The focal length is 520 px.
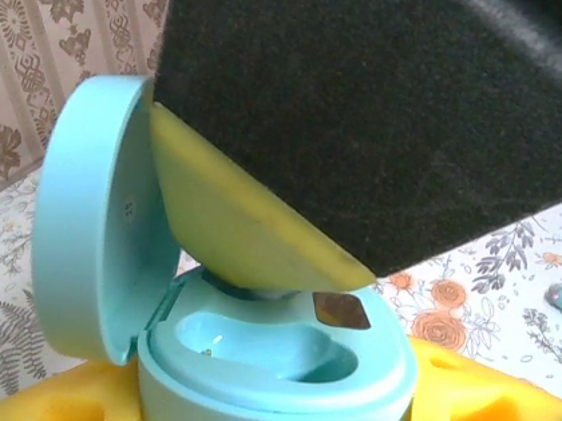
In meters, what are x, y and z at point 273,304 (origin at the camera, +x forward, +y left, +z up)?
(0.086, 0.001, -0.015)

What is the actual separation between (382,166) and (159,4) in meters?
0.729

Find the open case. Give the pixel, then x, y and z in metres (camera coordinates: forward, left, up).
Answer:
[272,385], at (0.060, 0.001, -0.020)

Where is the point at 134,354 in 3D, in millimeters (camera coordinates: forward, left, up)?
(79, 22, -22)

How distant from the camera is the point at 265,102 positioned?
0.058 metres

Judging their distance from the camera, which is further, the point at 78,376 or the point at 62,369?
the point at 62,369

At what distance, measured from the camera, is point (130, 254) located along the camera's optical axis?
0.273 feet

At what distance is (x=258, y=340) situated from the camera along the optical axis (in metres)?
0.079

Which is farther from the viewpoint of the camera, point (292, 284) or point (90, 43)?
point (90, 43)

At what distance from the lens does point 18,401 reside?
6.8 cm

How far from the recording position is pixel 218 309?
82 millimetres

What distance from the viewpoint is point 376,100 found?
54mm

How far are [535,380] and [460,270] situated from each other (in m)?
0.105

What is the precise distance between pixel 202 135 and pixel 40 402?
0.133 feet

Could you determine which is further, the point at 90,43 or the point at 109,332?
the point at 90,43

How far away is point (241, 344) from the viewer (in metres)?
0.078

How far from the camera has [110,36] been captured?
2.128 ft

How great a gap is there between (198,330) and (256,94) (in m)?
0.038
